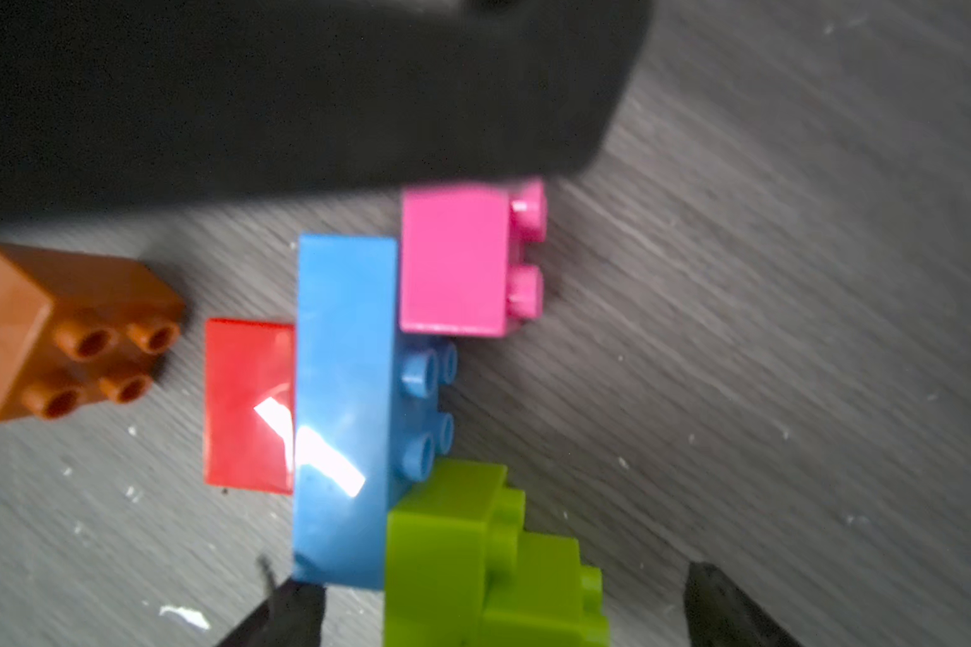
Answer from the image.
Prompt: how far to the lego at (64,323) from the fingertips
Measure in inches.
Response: About 4.4 inches.

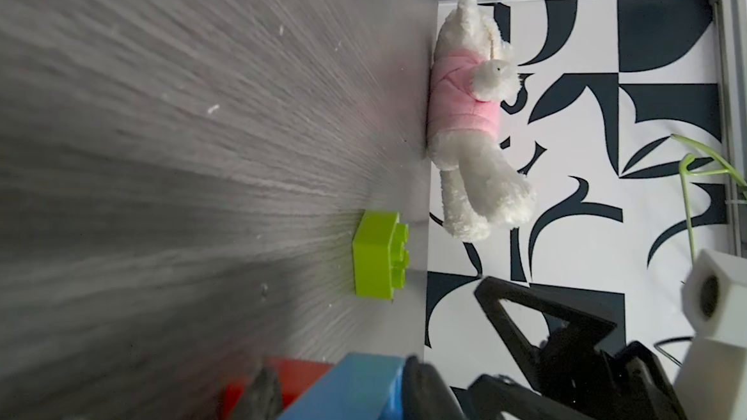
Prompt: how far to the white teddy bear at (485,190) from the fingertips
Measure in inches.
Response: About 16.5 inches.

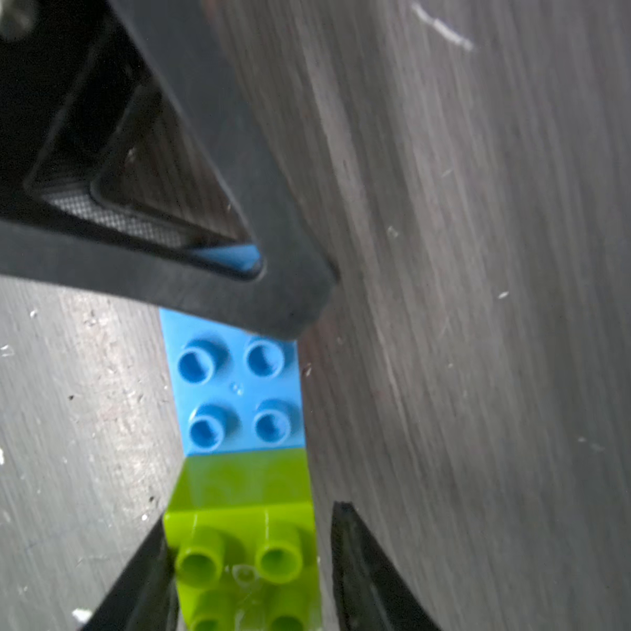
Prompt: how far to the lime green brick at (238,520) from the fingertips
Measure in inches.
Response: About 1.0 inches.

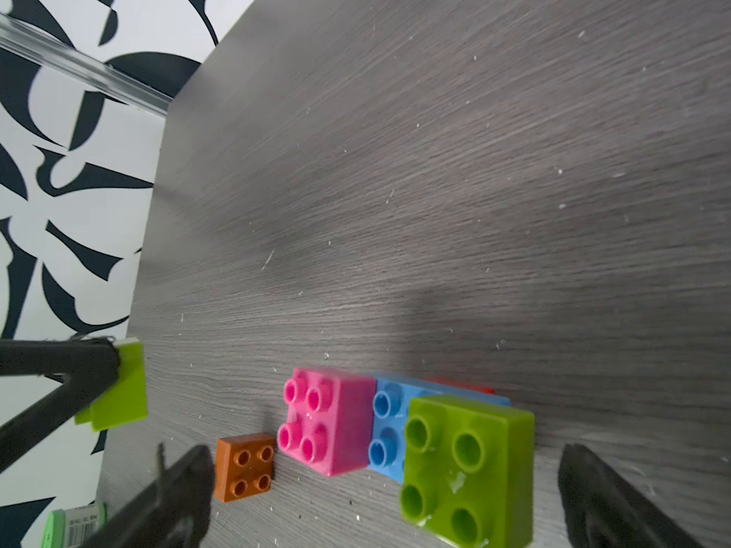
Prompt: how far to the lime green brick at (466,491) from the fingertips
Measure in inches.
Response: About 0.7 inches.

